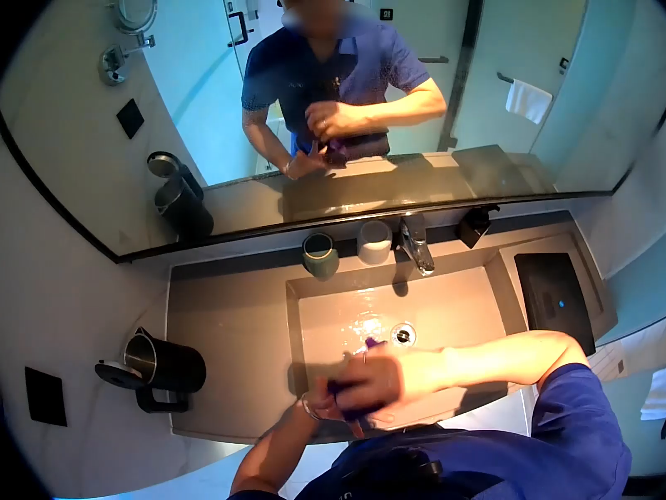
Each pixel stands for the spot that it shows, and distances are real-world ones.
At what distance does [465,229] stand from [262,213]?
564 mm

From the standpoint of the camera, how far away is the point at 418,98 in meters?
0.505

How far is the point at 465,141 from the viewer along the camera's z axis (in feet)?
5.138

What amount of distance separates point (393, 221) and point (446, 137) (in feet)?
4.768

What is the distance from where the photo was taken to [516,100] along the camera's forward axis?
3.487ft

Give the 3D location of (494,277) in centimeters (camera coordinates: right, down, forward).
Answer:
(49.7, 8.7, 67.7)

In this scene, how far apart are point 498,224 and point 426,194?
299 mm

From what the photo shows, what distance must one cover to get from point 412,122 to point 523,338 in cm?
52.8

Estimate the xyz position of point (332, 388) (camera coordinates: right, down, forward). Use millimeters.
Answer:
(-4, 161, 266)

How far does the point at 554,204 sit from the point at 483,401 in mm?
671

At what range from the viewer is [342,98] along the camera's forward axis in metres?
0.588

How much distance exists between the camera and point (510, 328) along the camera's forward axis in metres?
0.591

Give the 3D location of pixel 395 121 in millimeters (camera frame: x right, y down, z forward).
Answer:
(140, -299, 529)

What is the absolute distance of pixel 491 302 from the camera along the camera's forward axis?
66.7 centimetres

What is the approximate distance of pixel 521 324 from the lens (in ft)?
1.756

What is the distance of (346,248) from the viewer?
2.001 ft

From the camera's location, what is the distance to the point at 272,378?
0.499 metres

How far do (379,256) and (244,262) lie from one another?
0.338 metres
